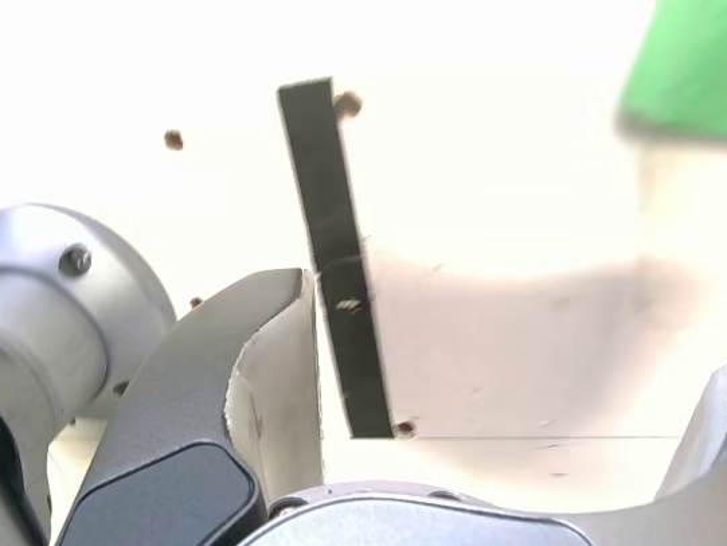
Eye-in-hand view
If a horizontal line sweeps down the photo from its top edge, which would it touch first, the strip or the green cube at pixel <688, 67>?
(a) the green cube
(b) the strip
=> a
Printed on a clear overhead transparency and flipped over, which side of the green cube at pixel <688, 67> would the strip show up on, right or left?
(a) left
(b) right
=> b
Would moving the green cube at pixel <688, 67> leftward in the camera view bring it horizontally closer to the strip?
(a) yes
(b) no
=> a
